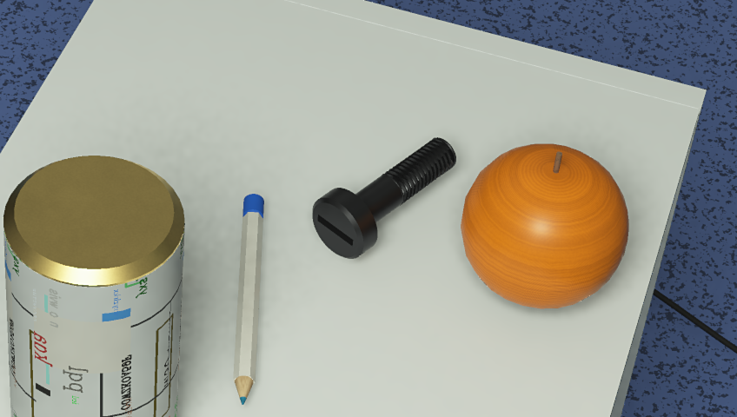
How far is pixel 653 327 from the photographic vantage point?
1413 mm

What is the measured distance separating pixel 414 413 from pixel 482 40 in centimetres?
23.7

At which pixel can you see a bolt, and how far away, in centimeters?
[363,208], 97.6 centimeters

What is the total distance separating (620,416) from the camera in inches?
49.03

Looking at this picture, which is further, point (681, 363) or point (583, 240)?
point (681, 363)

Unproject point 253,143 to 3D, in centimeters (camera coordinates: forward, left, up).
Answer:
(103.9, 5.2, 2.9)

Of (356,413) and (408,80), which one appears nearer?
(356,413)

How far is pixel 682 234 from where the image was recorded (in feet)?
4.83

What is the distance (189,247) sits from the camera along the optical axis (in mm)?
991

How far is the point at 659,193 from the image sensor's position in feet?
3.41

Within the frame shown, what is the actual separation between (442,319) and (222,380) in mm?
101

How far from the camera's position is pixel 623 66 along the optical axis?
5.189 ft

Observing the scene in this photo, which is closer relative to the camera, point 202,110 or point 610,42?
point 202,110

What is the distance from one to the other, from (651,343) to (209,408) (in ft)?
1.74

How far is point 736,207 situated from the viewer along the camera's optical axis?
1.49m

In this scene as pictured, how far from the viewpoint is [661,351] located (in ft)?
4.59

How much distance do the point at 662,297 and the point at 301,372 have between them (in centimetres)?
52.5

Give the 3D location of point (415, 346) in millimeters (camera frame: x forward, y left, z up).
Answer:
(962, -20, -58)
